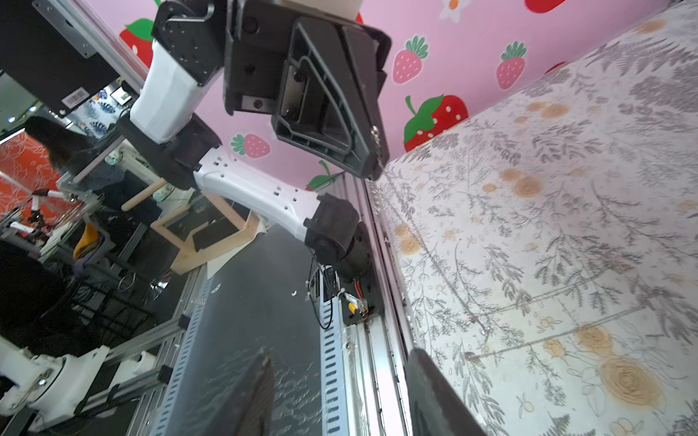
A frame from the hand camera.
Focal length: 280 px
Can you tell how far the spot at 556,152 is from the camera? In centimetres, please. Roughly 48.1 cm from the viewpoint.
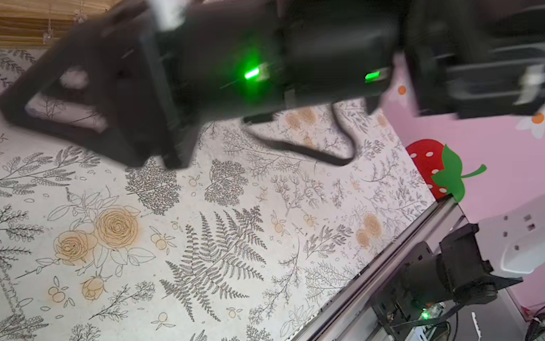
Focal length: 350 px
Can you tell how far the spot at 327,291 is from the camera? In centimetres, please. Roughly 43.1 cm from the viewpoint.
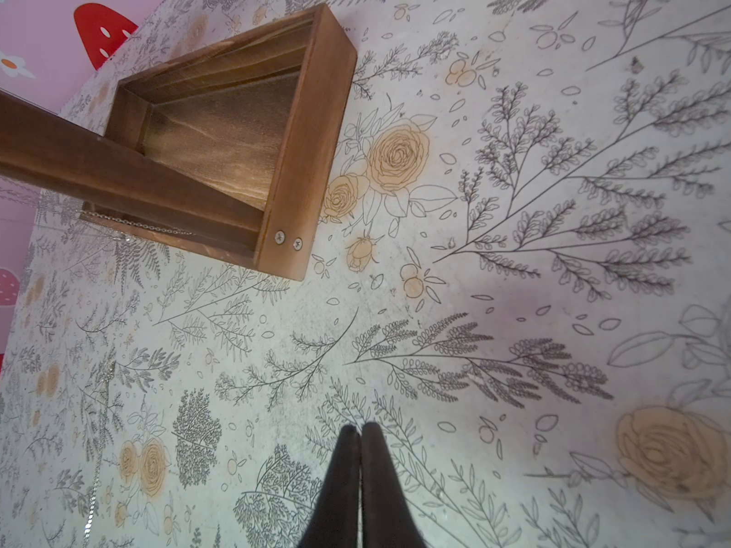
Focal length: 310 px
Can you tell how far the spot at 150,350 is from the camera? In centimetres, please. Roughly 27.7 cm from the viewpoint.
